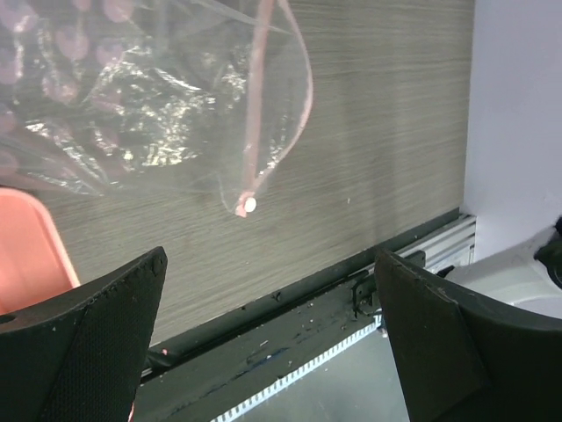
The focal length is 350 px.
**Report the point-to-point distance between the bag @ <149, 114> and the surface at <392, 386>.
A. 700 millimeters B. 1336 millimeters C. 2551 millimeters D. 4872 millimeters**
A

**Give the 3D distance separating the surface at <110, 143> and the surface at <72, 145>.
A. 8 millimeters B. 16 millimeters C. 4 millimeters D. 32 millimeters**
D

**i need the depth for the surface at <72, 145>
A. 314 millimeters B. 1448 millimeters C. 146 millimeters D. 674 millimeters**
A

